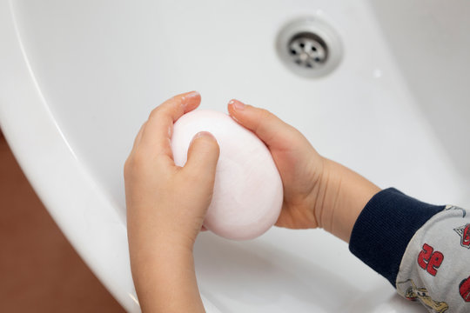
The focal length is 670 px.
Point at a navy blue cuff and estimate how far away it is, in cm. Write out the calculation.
Pixel: (388, 229)
Opposite edges: (365, 263), (410, 196)
Size in pixels = sqrt((410 - 365)^2 + (263 - 196)^2) = 81 px
Physical size: about 5.8 cm
Distance = focal length * physical size / size in pixels = 670 * 5.8 / 81 = 48.0 cm
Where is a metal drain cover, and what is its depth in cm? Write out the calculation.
Pixel: (309, 47)
Opposite edges: (278, 34), (340, 60)
Size in pixels = sqrt((340 - 278)^2 + (60 - 34)^2) = 67 px
Physical size: about 5.9 cm
Distance = focal length * physical size / size in pixels = 670 * 5.9 / 67 = 59.0 cm
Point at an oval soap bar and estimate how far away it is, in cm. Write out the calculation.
Pixel: (234, 176)
Opposite edges: (199, 109), (264, 231)
Size in pixels = sqrt((264 - 199)^2 + (231 - 109)^2) = 138 px
Physical size: about 9.3 cm
Distance = focal length * physical size / size in pixels = 670 * 9.3 / 138 = 45.2 cm
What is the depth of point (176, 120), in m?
0.46
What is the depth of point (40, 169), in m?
0.43
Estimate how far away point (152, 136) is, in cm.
44.2
